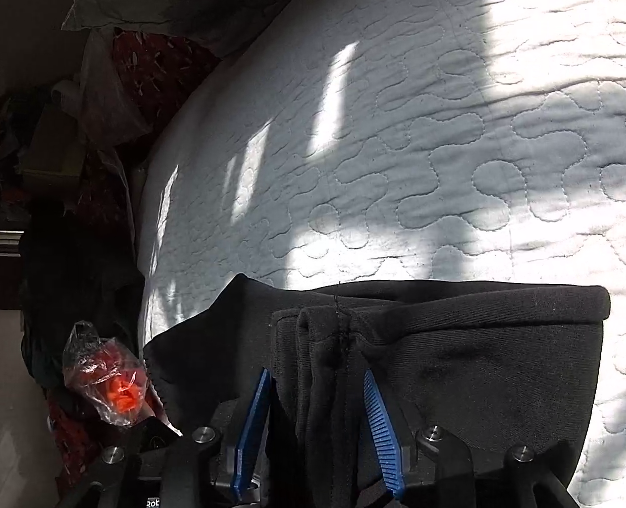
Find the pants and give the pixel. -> 483,352
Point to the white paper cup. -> Not in this picture.
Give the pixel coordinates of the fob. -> Not found.
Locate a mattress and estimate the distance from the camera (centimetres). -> 458,150, 12.2 cm
